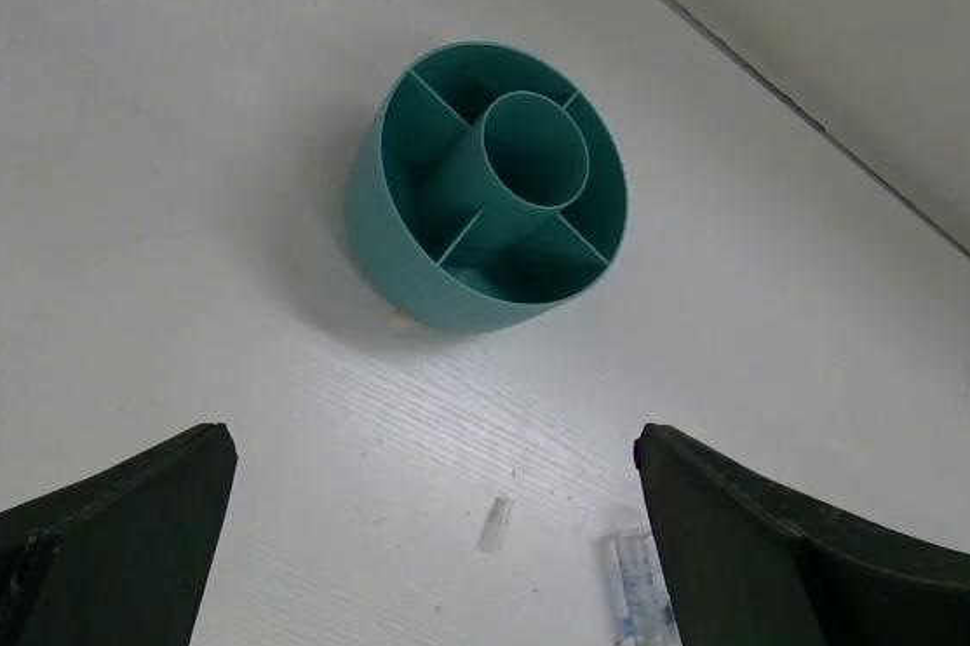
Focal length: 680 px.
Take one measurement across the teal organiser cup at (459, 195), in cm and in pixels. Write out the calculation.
Actual size ≈ 16.1 cm
Edges: (354, 248), (604, 124)
Apparent size = √((604 - 354)² + (248 - 124)²) = 279 px
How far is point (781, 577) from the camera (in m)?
0.086
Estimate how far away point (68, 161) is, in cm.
35.5
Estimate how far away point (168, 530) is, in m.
0.117
